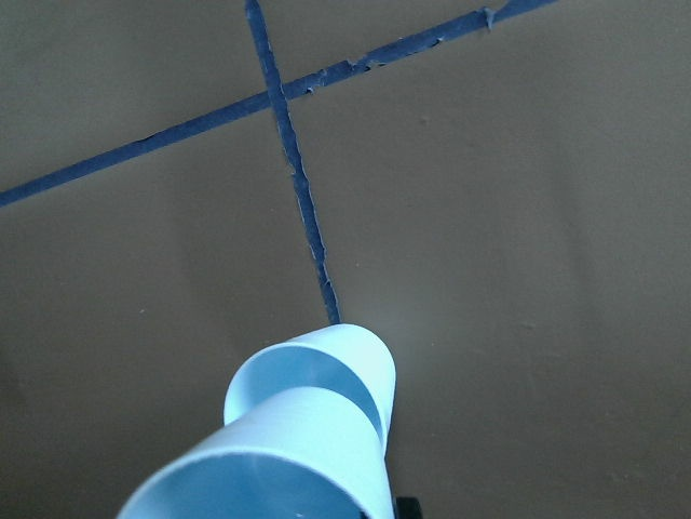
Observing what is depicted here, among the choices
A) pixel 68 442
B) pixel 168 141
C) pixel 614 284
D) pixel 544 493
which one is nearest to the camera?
pixel 614 284

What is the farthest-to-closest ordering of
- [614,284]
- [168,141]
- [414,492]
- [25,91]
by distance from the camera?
[25,91]
[168,141]
[414,492]
[614,284]

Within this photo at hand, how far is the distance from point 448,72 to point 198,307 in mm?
213

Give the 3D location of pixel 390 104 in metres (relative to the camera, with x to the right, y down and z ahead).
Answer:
(0.025, -0.087, 0.282)

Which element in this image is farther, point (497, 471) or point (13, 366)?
point (13, 366)

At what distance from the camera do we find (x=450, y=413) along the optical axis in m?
0.292

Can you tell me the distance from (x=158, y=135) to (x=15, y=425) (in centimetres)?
26.0

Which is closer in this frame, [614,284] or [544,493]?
[614,284]

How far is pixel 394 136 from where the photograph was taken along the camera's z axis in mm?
283

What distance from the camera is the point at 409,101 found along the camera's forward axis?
0.915ft

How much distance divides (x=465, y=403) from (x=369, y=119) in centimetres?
17.3

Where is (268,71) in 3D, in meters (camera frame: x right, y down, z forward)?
(-0.047, -0.112, 0.300)

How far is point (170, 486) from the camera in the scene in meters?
0.140

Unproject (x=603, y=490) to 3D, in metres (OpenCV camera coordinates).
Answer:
(0.140, 0.127, 0.273)

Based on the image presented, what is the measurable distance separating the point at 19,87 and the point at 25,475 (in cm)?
29.7

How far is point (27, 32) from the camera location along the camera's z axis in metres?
0.346

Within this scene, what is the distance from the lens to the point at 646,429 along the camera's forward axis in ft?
0.865

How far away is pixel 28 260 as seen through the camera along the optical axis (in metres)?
0.368

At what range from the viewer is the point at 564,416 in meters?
0.274

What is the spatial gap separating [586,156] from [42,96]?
35.4 centimetres

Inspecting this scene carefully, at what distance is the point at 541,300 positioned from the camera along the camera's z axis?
0.889 feet

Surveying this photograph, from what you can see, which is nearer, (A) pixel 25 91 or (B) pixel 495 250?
(B) pixel 495 250

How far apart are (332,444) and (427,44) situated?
0.724 feet
